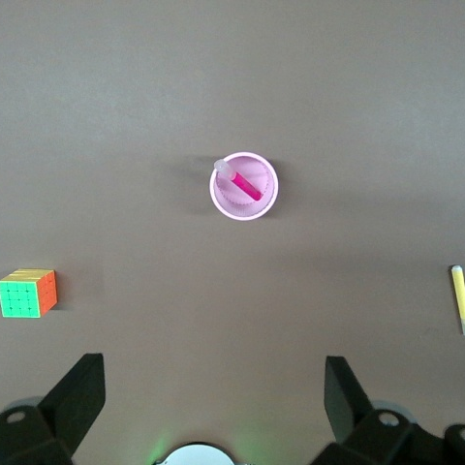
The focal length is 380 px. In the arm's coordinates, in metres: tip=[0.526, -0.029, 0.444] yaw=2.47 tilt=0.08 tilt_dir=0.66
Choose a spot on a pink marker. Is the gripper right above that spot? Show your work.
Pink marker: at (221, 165)
Where the gripper would land: (237, 228)
Error right in the image ≈ -0.015 m
Error up in the image ≈ 0.098 m
Image right, in the arm's axes = (cos(yaw), sin(yaw)) = (cos(2.47), sin(2.47)) = (-0.783, 0.622)
Image up, in the arm's axes = (-sin(yaw), cos(yaw)) = (-0.622, -0.783)
Move = error right * image right + error up * image up = -0.015 * (-0.783, 0.622) + 0.098 * (-0.622, -0.783) = (-0.049, -0.086) m
Goal = tip + move = (0.526, -0.029) + (-0.049, -0.086) = (0.477, -0.115) m
Distance to move = sqrt((-0.049)^2 + (-0.086)^2) = 0.099 m
Lined up (within 0.02 m)? 0.099 >= 0.02, so no
